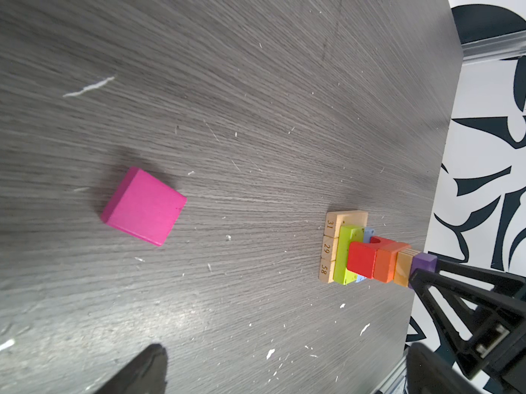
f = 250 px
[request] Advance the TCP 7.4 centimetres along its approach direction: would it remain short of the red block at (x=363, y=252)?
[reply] yes
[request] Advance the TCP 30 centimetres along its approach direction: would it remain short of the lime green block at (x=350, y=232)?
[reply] no
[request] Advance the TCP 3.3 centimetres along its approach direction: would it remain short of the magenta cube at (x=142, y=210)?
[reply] yes
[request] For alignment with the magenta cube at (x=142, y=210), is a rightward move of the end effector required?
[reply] no
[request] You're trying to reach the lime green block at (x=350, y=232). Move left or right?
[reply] right
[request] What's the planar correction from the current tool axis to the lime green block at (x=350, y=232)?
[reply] 7.5 centimetres right / 4.9 centimetres down
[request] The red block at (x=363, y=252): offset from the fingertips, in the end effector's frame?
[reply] 8.4 centimetres right / 6.1 centimetres down / 15.4 centimetres forward
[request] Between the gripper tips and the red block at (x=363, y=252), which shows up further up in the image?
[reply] the red block at (x=363, y=252)
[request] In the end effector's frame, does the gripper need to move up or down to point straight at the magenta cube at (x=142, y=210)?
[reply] up
